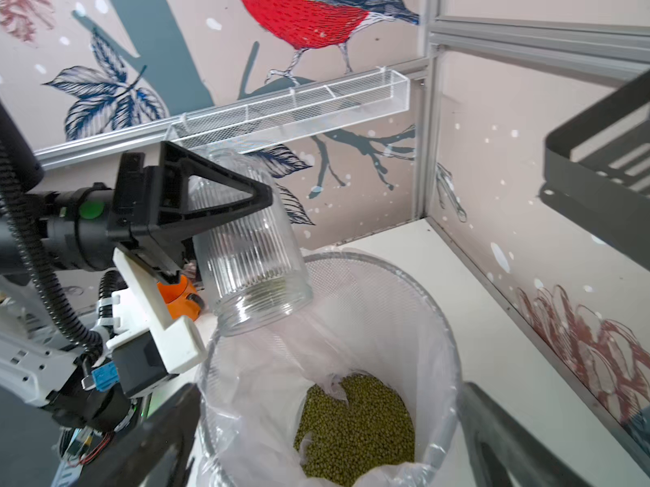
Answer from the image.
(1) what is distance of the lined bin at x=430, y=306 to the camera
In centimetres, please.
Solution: 26.6 centimetres
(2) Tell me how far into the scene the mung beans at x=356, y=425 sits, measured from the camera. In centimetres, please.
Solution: 41.3 centimetres
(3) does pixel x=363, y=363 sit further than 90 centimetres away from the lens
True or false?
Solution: False
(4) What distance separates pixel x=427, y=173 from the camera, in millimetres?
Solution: 733 millimetres
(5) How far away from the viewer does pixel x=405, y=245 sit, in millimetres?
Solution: 710 millimetres
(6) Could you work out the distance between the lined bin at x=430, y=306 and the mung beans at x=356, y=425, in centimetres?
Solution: 25.2 centimetres
